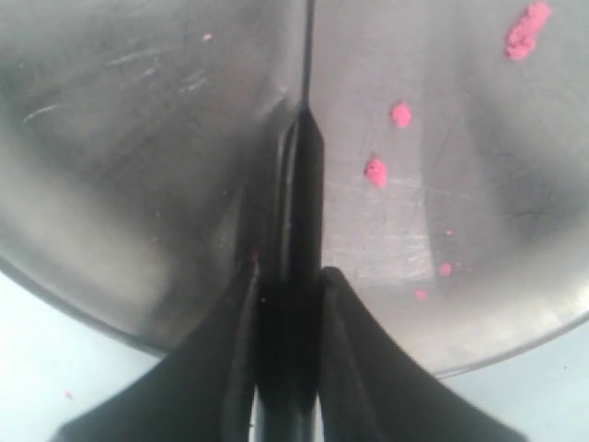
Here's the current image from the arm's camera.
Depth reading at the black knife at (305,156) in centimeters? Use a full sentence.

In this image, the depth of the black knife at (305,156) is roughly 11.8 cm.

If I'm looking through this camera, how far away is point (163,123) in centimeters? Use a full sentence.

Point (163,123) is at a depth of 11.5 cm.

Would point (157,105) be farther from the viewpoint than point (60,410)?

No

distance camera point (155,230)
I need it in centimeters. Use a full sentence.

Measured from the camera, point (155,230) is 12.1 cm away.

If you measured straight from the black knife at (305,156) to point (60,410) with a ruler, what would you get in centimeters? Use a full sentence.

As the crow flies, the black knife at (305,156) to point (60,410) is 10.6 cm.

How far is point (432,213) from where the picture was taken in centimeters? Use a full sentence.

Judging by eye, point (432,213) is 13.7 cm from the camera.

